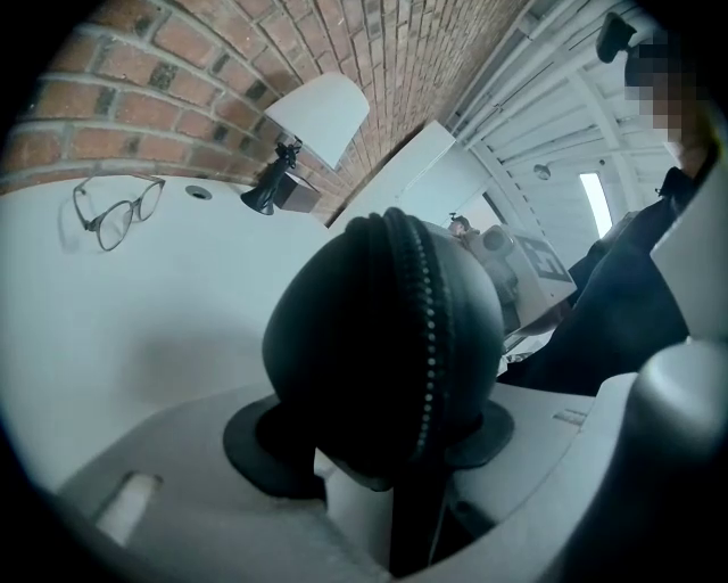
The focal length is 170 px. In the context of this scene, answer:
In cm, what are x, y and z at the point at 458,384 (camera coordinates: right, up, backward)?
(3.9, -4.3, -6.3)

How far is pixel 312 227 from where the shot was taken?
582mm

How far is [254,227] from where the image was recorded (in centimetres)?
31.5

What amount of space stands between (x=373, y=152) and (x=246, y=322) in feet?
4.287

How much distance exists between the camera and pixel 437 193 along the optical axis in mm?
2269

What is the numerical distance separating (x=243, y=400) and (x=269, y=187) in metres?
0.445

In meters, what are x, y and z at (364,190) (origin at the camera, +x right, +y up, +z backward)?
(-0.028, 0.812, -1.377)

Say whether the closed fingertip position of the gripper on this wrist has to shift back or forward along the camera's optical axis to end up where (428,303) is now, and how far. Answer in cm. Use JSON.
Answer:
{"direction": "back", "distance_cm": 4.3}

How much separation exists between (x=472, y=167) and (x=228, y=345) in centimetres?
319.7

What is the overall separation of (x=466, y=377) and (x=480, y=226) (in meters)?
3.408

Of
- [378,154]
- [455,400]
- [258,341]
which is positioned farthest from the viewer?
[378,154]

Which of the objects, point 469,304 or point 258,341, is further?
point 258,341

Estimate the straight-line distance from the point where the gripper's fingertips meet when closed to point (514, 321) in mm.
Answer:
111

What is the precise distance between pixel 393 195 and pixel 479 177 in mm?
1916

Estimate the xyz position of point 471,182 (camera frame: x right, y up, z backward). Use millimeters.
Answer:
(1593, 1565, -2175)

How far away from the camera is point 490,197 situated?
2.394m

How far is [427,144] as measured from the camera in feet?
3.883

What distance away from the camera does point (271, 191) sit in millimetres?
372

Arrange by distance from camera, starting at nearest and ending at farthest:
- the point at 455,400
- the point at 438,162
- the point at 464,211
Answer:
1. the point at 455,400
2. the point at 438,162
3. the point at 464,211

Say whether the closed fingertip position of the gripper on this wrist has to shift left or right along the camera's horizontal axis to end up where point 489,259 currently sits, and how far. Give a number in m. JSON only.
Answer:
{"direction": "right", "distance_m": 0.095}

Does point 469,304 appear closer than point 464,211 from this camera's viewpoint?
Yes

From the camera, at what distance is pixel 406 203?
2.340m

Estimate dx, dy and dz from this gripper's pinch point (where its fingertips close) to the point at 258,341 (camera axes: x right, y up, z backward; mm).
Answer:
(-135, -13, -65)

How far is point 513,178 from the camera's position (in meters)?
1.957

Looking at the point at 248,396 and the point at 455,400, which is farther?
the point at 248,396

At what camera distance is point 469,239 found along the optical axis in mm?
141

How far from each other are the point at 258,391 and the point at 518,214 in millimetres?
3672
